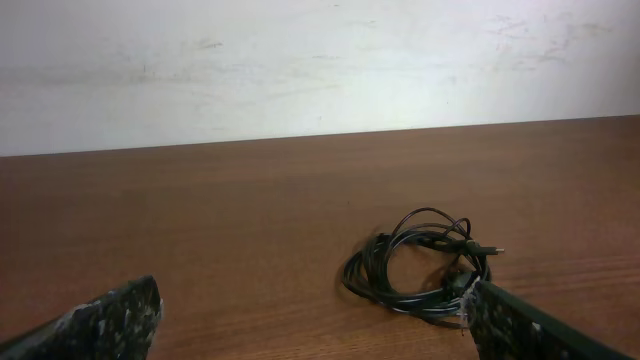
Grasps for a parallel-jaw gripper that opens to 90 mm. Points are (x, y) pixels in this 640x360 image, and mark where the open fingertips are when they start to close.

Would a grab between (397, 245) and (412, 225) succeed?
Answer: No

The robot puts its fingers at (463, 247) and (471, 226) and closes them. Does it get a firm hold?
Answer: No

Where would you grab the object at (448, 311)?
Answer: [[365, 240], [402, 264]]

